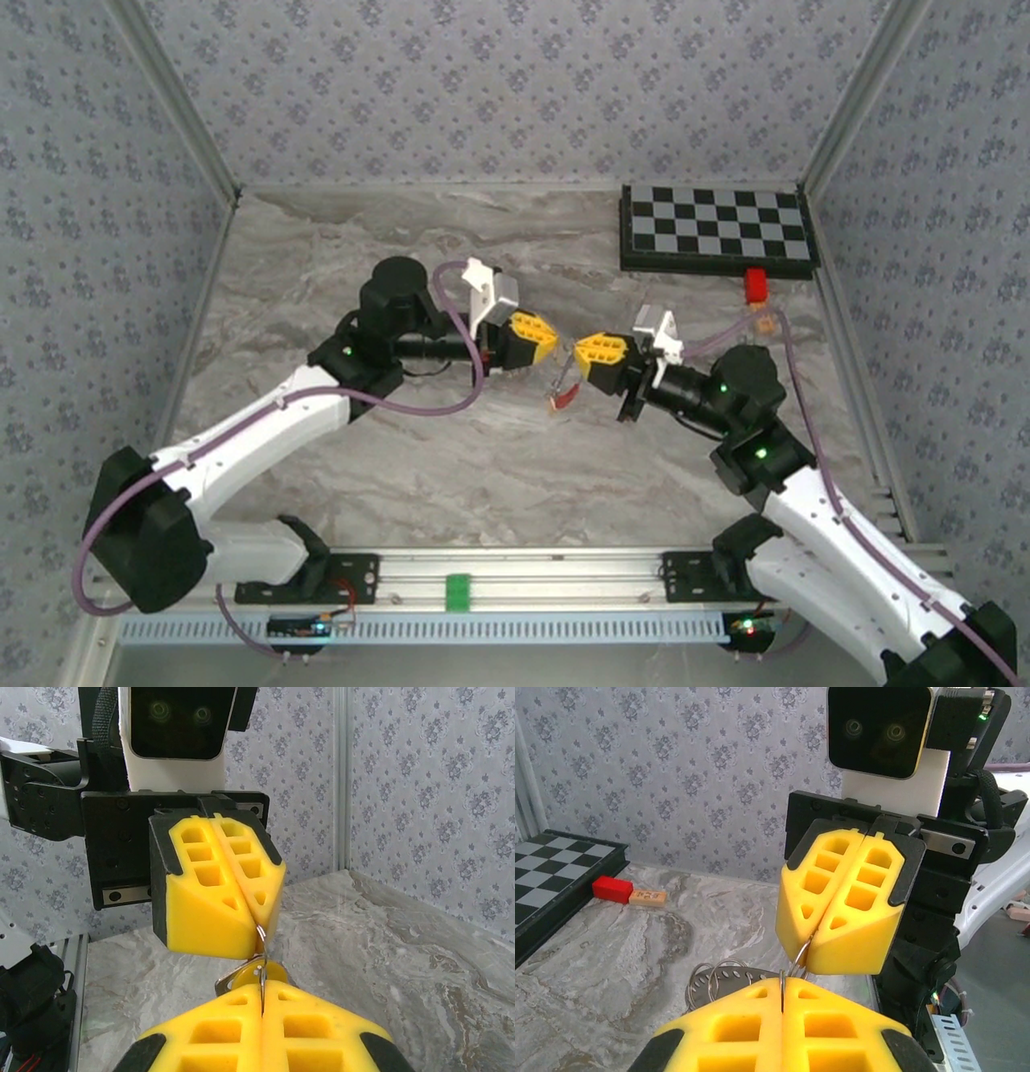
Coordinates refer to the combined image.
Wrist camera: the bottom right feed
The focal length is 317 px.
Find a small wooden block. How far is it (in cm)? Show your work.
Position in the image: (647, 897)
Edges: (630, 896), (665, 899)
Apparent size = √((665 - 630)² + (899 - 896)²) = 35 px
Real size ≈ 6.2 cm
Depth = focal length · real size / apparent size = 317 · 6.2 / 35 = 56.2 cm
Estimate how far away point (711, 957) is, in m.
0.491
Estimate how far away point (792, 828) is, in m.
0.181
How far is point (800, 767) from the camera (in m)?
0.619
